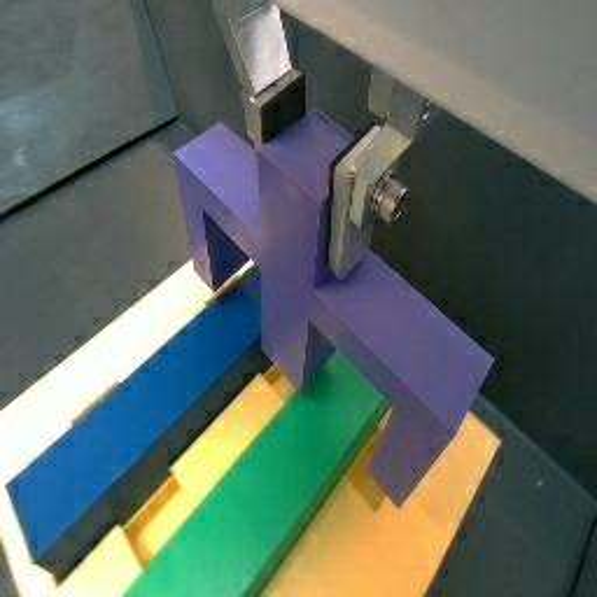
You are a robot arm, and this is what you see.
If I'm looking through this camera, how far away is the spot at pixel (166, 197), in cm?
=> roughly 41.6 cm
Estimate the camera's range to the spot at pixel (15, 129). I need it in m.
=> roughly 0.401 m
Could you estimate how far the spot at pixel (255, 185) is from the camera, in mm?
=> roughly 168 mm
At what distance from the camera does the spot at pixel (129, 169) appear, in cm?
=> roughly 44.0 cm
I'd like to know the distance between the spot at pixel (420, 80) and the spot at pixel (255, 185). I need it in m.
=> roughly 0.108 m
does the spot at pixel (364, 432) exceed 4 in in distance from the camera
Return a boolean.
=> true
